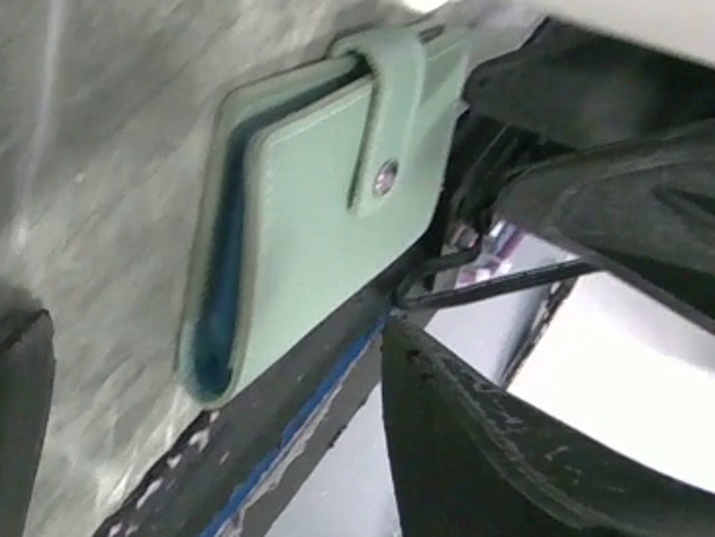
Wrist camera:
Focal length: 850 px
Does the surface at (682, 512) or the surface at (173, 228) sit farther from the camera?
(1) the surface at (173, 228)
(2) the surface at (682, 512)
1
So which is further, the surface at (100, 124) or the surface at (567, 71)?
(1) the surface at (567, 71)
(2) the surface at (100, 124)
1
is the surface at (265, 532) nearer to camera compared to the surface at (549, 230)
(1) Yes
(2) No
2
